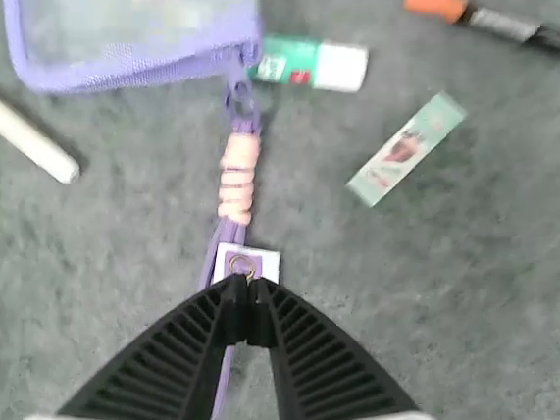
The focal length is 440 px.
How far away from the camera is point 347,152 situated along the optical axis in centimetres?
21.6

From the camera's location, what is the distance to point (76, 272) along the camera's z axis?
21.4 centimetres

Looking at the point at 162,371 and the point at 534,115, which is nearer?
the point at 162,371

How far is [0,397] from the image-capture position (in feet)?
0.696

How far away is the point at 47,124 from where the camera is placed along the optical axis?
8.57 inches

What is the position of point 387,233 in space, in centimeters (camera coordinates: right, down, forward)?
(5.2, 1.1, 21.4)

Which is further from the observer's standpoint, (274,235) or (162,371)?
(274,235)

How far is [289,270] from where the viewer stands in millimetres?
213

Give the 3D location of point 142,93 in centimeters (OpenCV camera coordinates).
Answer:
(-6.7, -5.7, 21.8)

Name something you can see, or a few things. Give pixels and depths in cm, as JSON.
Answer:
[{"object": "white pen", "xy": [20, 129], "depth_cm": 21.1}]

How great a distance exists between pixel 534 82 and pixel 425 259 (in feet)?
0.334

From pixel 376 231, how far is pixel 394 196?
0.019 meters

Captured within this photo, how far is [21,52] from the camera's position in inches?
8.51

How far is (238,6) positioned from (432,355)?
19.5 cm

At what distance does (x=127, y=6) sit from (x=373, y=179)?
14.7 cm

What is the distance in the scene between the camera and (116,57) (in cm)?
21.5

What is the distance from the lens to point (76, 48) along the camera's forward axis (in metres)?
0.220
